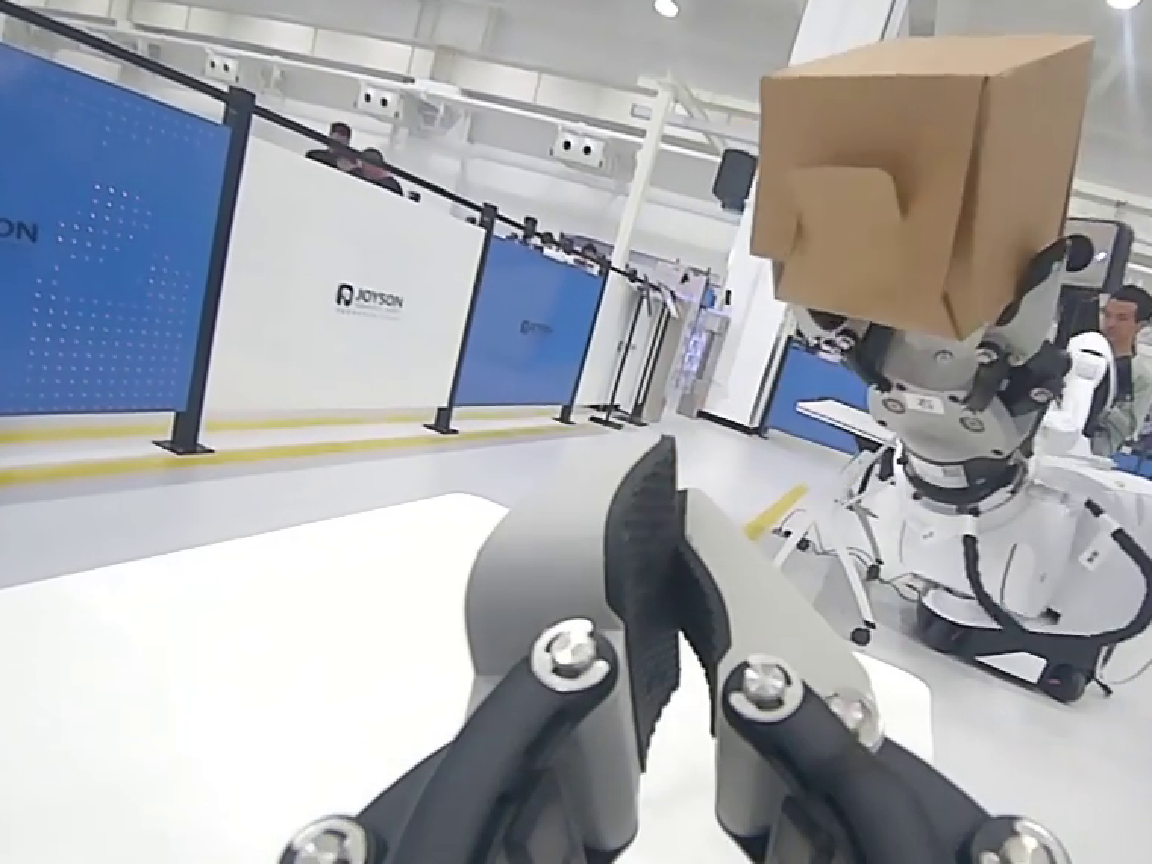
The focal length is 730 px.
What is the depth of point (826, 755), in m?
0.080
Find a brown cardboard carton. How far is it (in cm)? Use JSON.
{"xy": [913, 182], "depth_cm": 21.0}
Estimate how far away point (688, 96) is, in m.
6.093
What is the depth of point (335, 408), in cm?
310.5
